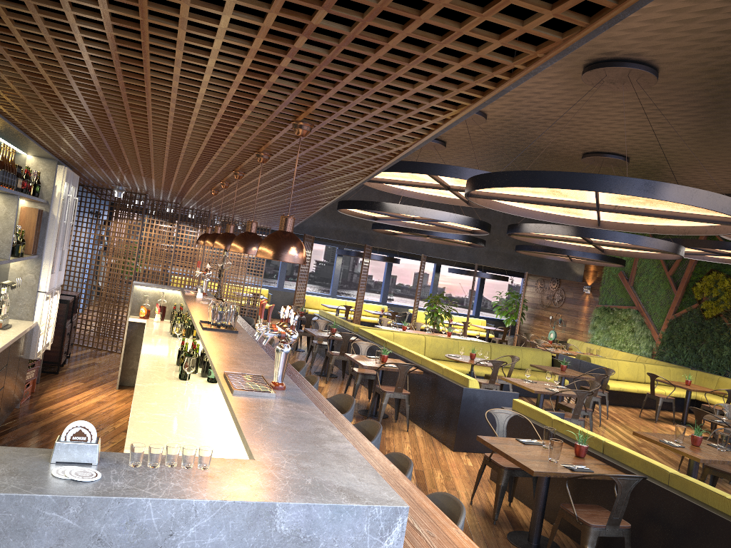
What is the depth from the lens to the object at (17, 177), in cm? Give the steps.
Edges: (18, 165), (17, 190)
Actual span across the view ≈ 21.4 cm
Apparent span = sqrt((18 - 17)^2 + (190 - 165)^2) = 25 px
Focal length ≈ 630 px
Depth = focal length * actual span / apparent span = 630 * 21.4 / 25 = 539.3 cm
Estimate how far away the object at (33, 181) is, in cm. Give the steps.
Edges: (34, 170), (32, 195)
Actual span across the view ≈ 26.3 cm
Apparent span = sqrt((34 - 32)^2 + (195 - 170)^2) = 25 px
Depth = focal length * actual span / apparent span = 630 * 26.3 / 25 = 662.8 cm
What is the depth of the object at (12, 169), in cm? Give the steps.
Edges: (12, 153), (12, 189)
Actual span across the view ≈ 29.3 cm
Apparent span = 189 - 153 = 36 px
Depth = focal length * actual span / apparent span = 630 * 29.3 / 36 = 512.8 cm
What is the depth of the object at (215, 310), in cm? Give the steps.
Edges: (216, 298), (215, 325)
Actual span across the view ≈ 21.8 cm
Apparent span = sqrt((216 - 215)^2 + (325 - 298)^2) = 27 px
Depth = focal length * actual span / apparent span = 630 * 21.8 / 27 = 508.7 cm
